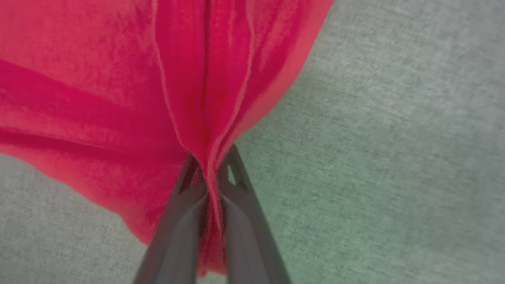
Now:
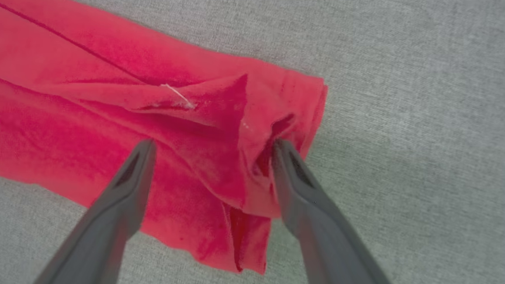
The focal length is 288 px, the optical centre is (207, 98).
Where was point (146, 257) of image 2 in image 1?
[88, 230]
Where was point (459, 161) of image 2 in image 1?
[503, 110]
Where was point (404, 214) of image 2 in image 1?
[424, 177]
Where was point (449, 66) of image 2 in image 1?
out of view
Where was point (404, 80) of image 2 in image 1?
out of view
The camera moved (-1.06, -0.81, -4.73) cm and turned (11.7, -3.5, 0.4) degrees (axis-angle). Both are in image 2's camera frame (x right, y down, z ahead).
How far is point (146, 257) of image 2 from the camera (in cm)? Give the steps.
Same point in image 1: (88, 230)
Lens distortion: small
Corrected for the turn = (88, 230) rotated by (-11.7, 3.5, -0.4) degrees = (96, 306)
Parallax in x = 96 − 146 = -50 px
Pixels from centre = 96 − 207 = -111 px
Depth = (focal length × move right − pixels from centre × move ahead) ÷ parallax = (288 × (-1.06) − (-111) × (-4.73)) ÷ (-50) = (-305.28 − 525.03) ÷ (-50) = -830.31 ÷ (-50) = 16.6 cm
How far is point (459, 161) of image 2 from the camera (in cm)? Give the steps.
Same point in image 1: (503, 110)
Lens distortion: too large to triangulate
Depth ≈ 13.8 cm
